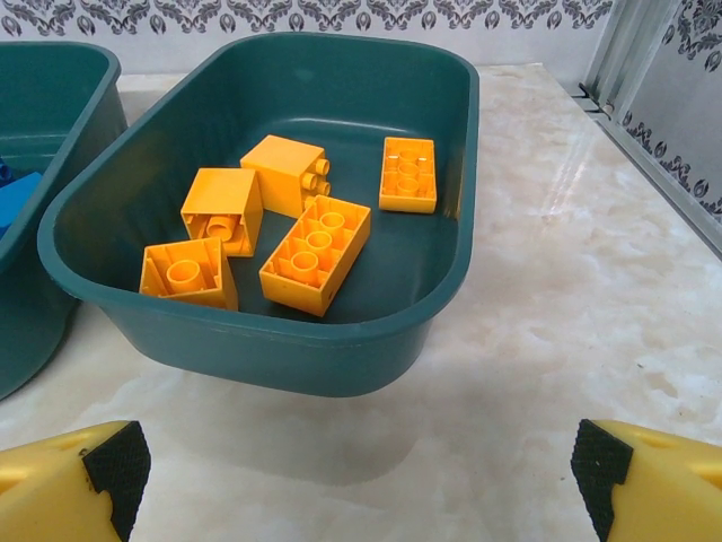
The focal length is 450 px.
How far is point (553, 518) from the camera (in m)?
0.16
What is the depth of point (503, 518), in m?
0.16
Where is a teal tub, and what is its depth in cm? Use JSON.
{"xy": [260, 328], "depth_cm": 13.7}
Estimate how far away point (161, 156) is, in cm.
23.7
